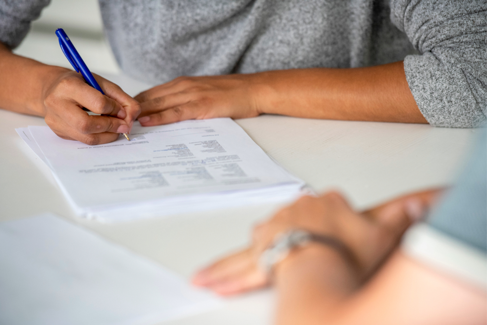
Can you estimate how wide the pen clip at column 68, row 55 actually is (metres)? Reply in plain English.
Measured across, the pen clip at column 68, row 55 comes to 0.005 metres.
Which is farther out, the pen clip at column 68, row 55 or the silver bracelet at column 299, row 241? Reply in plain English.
From the camera's viewpoint, the farther of the pen clip at column 68, row 55 and the silver bracelet at column 299, row 241 is the pen clip.
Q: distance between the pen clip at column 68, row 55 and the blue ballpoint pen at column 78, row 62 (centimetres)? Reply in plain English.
A straight line from the pen clip at column 68, row 55 to the blue ballpoint pen at column 78, row 62 would be 1.7 centimetres long.
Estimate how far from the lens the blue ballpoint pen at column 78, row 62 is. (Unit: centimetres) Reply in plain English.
The depth of the blue ballpoint pen at column 78, row 62 is 71.6 centimetres.
